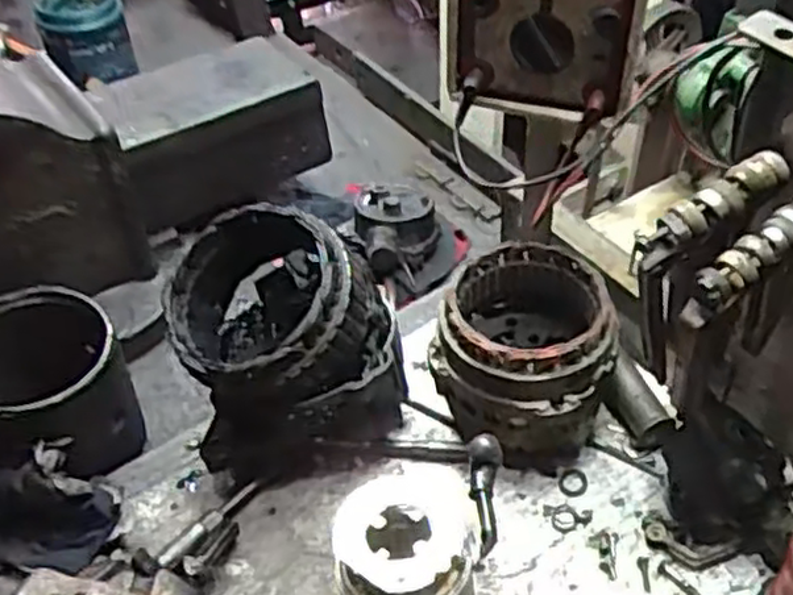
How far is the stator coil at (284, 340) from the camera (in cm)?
64.0
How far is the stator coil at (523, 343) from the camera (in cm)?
67.2
